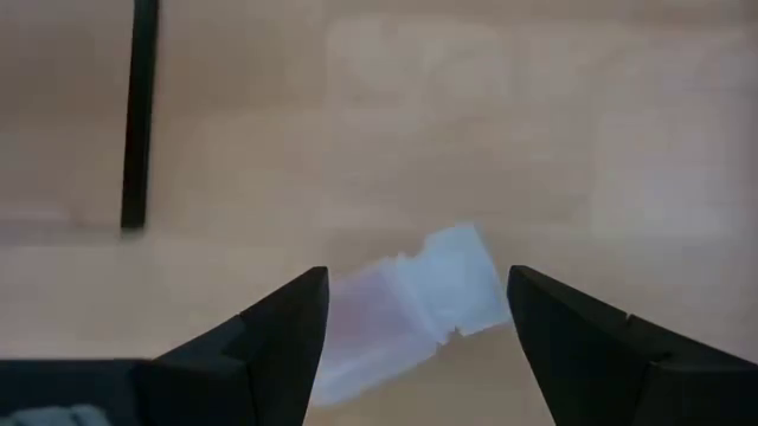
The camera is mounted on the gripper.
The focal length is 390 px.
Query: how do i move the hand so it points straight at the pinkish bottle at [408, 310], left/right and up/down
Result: Left 1 mm; down 22 mm
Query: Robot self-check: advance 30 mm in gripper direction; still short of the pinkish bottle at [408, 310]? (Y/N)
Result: N
